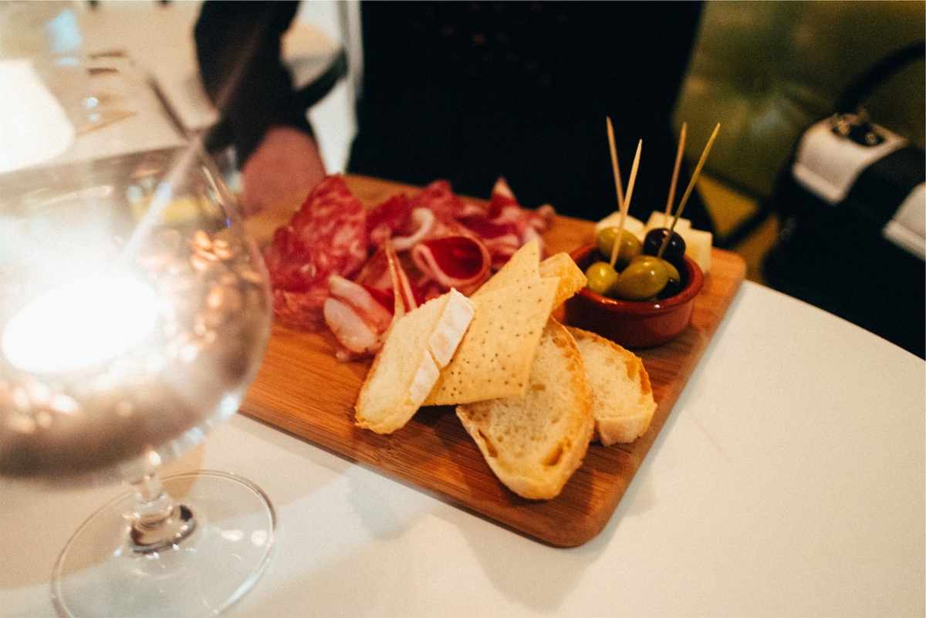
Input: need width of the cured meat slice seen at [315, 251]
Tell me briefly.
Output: It measures about 6.1 cm.
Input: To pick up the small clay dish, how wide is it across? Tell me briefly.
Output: 7.2 cm or so.
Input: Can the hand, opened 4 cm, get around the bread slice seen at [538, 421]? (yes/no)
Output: No
